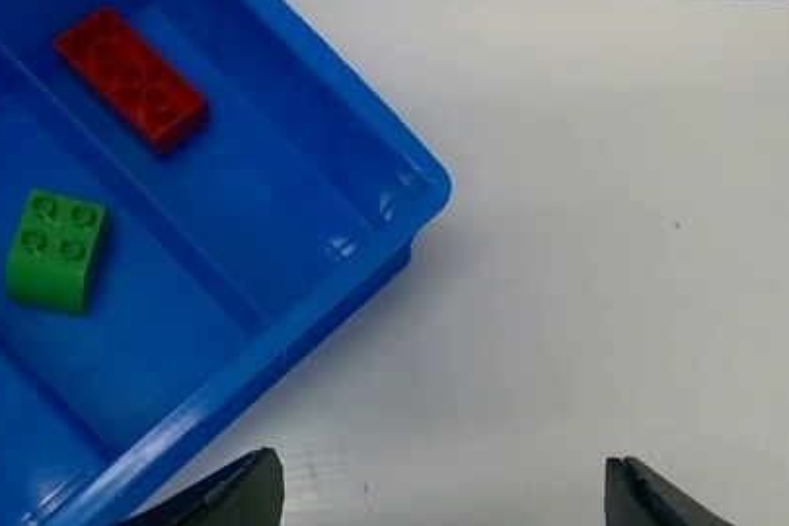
Operator: Locate the red brick and estimate the distance from the camera (centimetres).
Robot: (133, 76), 35.0 cm
Operator: How far is the green brick seen at (57, 250) from me, looking through this camera?
Robot: Depth: 32.5 cm.
